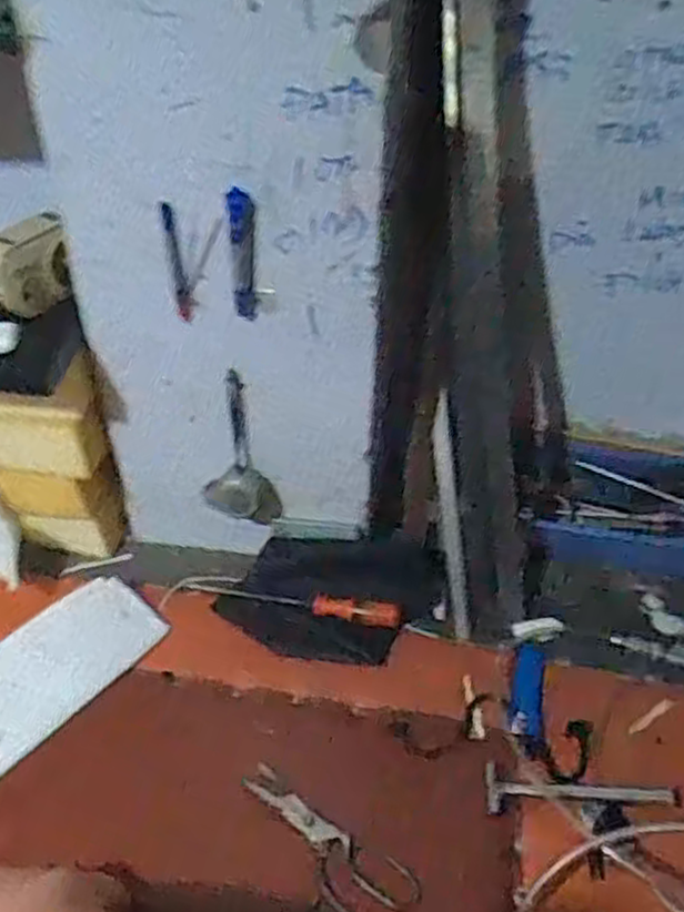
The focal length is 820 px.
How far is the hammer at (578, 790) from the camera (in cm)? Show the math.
Edges: (486, 790), (677, 791)
Physical span across the view ≈ 19.0 cm
Span in the image = √((677 - 486)² + (791 - 790)²) = 191 px
Distance from the camera = focal length × physical span / span in the image = 820 × 19.0 / 191 = 81.6 cm
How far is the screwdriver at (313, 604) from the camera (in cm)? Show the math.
Edges: (219, 595), (403, 617)
Physical span across the view ≈ 22.5 cm
Span in the image = √((403 - 219)² + (617 - 595)²) = 185 px
Distance from the camera = focal length × physical span / span in the image = 820 × 22.5 / 185 = 99.7 cm
